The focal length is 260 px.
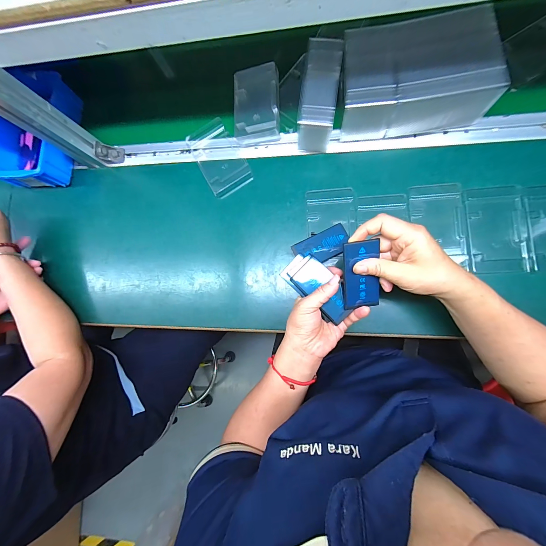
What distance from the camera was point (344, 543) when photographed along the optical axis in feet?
0.521

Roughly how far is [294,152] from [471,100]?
0.254 m

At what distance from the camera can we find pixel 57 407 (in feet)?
1.204

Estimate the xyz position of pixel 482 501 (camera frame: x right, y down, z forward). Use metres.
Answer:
(0.142, 0.155, 0.176)

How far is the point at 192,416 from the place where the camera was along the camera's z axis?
1253 mm

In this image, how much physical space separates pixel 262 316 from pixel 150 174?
0.342m

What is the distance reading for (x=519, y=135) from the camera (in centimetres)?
40.9

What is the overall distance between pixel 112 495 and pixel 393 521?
150.0 cm

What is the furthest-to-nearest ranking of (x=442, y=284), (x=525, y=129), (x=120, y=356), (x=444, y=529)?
1. (x=120, y=356)
2. (x=525, y=129)
3. (x=442, y=284)
4. (x=444, y=529)

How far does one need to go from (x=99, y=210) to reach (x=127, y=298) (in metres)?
0.184

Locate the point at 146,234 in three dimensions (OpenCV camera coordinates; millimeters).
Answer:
(-231, -69, 473)

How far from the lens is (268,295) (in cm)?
42.8

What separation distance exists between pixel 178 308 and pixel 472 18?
1.932 feet

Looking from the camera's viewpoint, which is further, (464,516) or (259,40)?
(259,40)

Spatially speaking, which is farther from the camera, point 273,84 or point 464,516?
point 273,84

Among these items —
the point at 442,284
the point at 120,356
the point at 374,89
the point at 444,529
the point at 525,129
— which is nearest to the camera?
the point at 444,529

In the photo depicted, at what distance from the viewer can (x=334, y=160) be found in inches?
17.14

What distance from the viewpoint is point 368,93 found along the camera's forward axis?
36.9cm

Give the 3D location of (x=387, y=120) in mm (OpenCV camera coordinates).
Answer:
(169, -227, 384)

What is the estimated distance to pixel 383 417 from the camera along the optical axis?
250mm

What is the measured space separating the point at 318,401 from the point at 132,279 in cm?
37.7

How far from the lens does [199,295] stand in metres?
0.448

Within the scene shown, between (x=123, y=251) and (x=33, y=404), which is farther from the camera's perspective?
(x=123, y=251)
